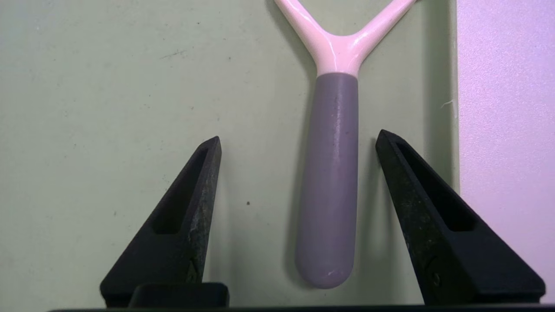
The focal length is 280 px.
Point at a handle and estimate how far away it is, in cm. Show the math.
Pixel: (334, 106)
Edges: (322, 287), (336, 72)
Apparent span = √((336 − 322)² + (287 − 72)²) = 215 px
Physical span ≈ 8.5 cm
Depth = focal length × physical span / apparent span = 280 × 8.5 / 215 = 11.1 cm
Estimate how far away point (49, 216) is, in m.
0.160
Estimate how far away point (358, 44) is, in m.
0.123
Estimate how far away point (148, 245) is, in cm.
7.2
